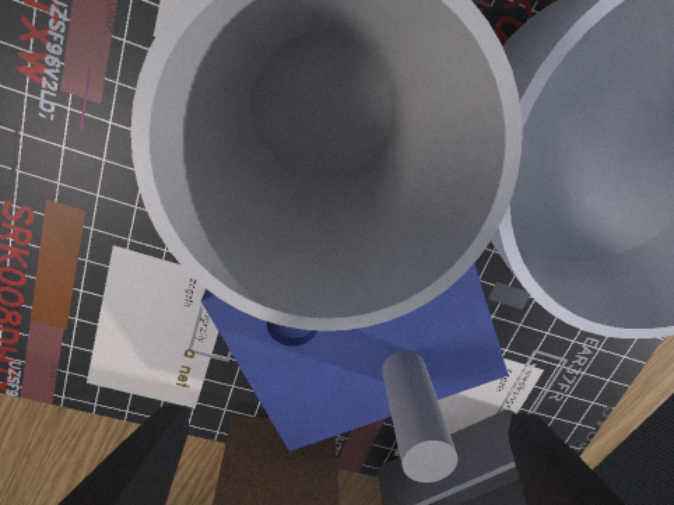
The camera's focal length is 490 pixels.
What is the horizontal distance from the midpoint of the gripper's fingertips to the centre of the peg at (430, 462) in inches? 3 inches.
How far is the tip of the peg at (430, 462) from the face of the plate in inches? 2 inches.
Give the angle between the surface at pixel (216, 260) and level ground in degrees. 88 degrees.
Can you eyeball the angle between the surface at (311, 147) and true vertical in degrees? 90 degrees.
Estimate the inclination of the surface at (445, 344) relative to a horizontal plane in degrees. 0 degrees.
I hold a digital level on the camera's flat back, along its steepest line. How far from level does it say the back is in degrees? 23 degrees.
